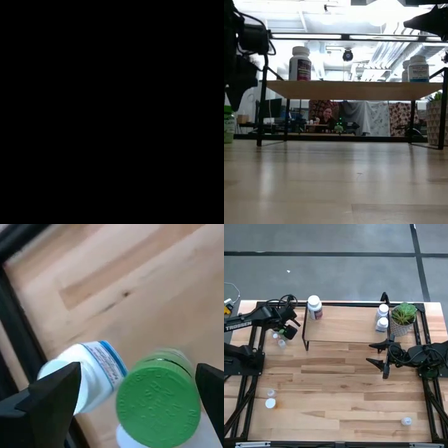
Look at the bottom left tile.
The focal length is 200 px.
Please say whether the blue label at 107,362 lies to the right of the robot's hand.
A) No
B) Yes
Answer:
A
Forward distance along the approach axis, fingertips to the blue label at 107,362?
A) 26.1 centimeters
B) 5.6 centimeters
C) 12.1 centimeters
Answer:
B
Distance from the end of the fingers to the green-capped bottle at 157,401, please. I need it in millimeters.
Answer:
17 millimeters.
